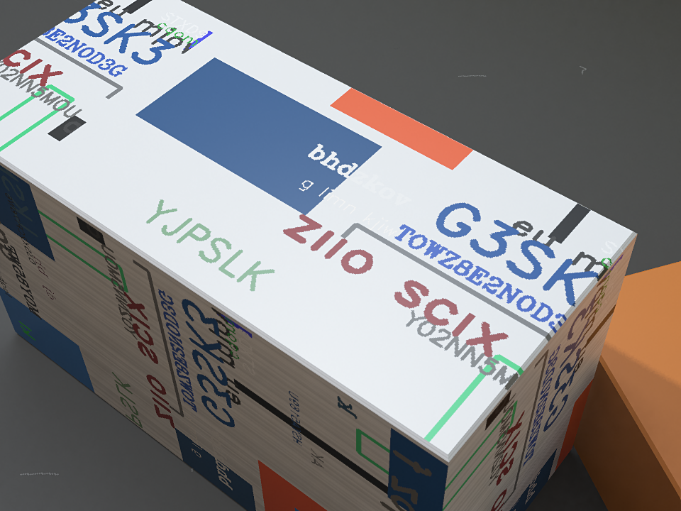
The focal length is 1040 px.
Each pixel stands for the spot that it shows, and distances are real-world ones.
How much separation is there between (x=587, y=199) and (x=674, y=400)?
11.2 centimetres

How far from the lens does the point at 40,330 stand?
0.29 m

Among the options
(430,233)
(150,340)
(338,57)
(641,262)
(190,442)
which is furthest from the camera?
(338,57)

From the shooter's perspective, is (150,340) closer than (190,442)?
Yes

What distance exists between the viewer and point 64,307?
262 mm

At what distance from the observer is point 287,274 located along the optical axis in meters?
0.21

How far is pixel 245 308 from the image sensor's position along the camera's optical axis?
7.89 inches

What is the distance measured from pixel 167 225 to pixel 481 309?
67mm

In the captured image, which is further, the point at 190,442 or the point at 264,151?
the point at 190,442

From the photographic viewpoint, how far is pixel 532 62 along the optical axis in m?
0.39

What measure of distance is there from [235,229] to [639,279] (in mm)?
111

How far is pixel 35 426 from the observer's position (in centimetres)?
28.5

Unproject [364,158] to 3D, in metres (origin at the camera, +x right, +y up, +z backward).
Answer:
(0.005, 0.021, -0.227)

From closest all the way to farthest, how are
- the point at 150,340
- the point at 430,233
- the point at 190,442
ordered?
the point at 430,233
the point at 150,340
the point at 190,442

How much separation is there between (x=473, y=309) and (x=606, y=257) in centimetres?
3.0

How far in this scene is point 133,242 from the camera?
21.2cm

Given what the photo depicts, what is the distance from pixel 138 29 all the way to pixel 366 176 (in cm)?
7.7

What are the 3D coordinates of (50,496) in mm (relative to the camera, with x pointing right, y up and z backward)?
(-76, -63, -271)

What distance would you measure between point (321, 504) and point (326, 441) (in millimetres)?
29

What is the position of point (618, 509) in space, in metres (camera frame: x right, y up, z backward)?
(0.070, -0.063, -0.259)

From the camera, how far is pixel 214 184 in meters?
0.22

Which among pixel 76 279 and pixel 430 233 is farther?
pixel 76 279

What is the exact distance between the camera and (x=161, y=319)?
22.5 cm
